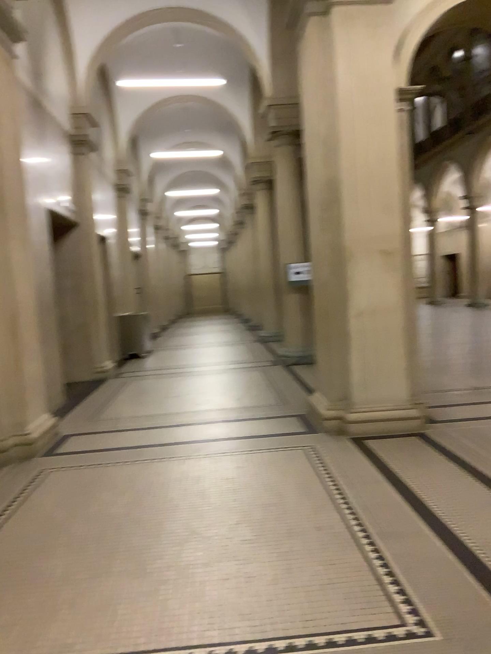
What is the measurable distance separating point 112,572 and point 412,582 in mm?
1504

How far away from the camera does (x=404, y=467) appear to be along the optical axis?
412 centimetres

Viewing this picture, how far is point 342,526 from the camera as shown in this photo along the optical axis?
321 cm

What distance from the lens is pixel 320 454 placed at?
14.8 ft

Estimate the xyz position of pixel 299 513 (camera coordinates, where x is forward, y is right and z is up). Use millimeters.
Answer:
(3430, 345, -1220)

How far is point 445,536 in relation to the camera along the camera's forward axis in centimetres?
301

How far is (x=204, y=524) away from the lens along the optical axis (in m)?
3.36

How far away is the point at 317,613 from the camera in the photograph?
2389 millimetres

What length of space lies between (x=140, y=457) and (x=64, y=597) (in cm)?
212

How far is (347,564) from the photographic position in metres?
2.78

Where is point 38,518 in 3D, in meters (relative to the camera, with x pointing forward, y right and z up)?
(3.64, -1.37, -1.33)

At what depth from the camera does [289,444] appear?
4.86 metres

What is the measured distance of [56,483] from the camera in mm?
4309

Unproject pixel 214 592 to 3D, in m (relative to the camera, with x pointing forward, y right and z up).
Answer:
(2.60, -0.14, -1.30)
